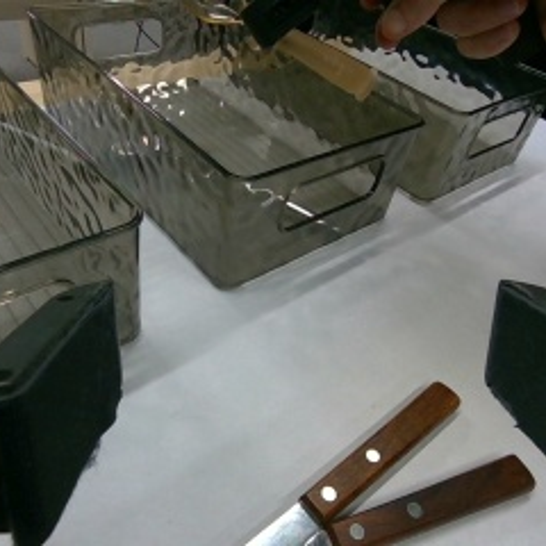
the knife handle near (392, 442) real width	0.015 m
